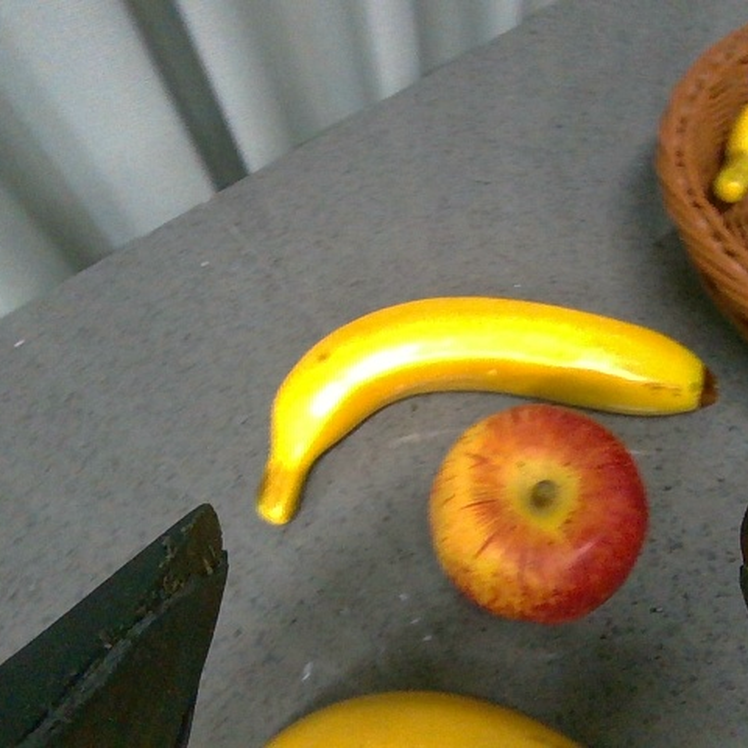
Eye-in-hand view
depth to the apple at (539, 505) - 0.19 m.
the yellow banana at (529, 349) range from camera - 0.25 m.
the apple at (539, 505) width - 0.07 m.
